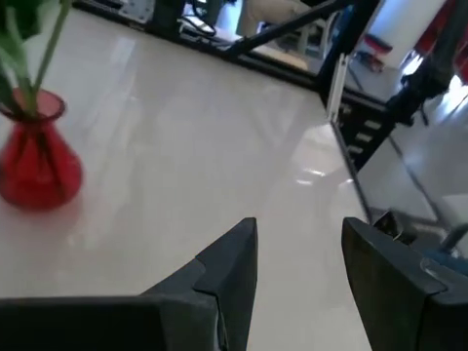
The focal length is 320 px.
(1) In this picture, how far from the camera is the red vase located at 37,167?
(a) 26.6 cm (b) 11.1 cm (c) 7.2 cm (d) 17.2 cm
Solution: a
(2) In the left-right direction, how far is the red vase located at 37,167 from the fingers?
(a) 21.0 cm left (b) 21.0 cm right
Solution: a
